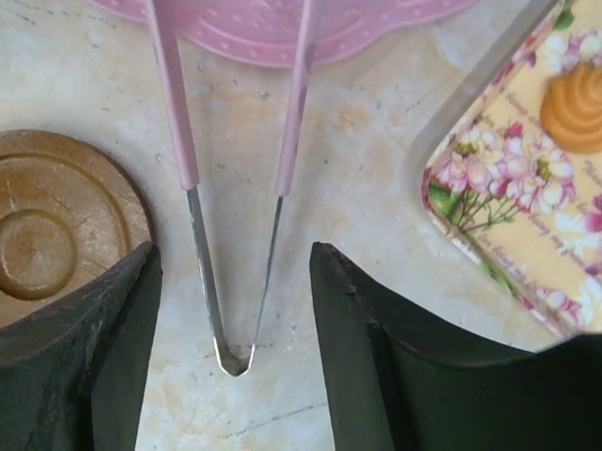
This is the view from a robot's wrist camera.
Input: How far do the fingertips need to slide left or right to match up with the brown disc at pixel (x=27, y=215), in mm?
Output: It's 95 mm to the left.
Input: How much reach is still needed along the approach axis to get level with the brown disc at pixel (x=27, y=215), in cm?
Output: Roughly 4.8 cm ahead of the tips.
